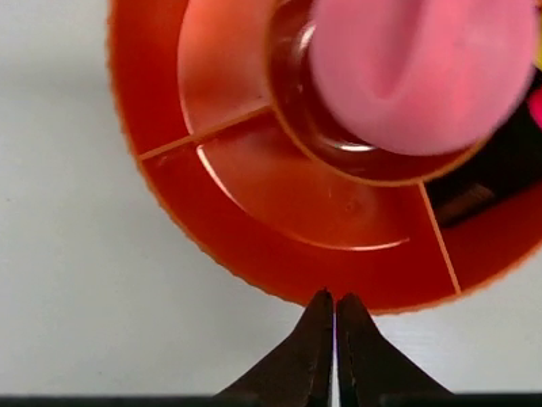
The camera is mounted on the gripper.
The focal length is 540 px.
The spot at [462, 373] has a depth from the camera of 26.0 cm.
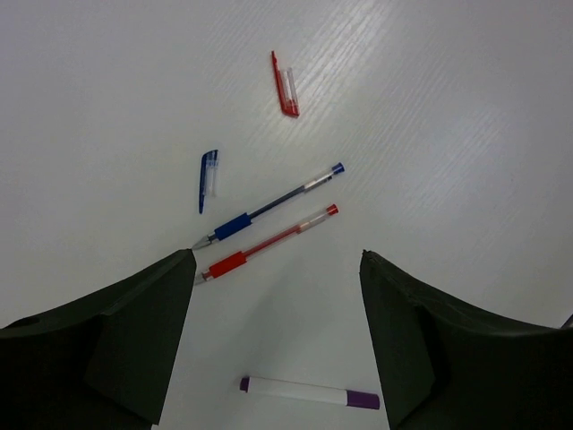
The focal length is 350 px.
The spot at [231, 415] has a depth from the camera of 30.3 cm.
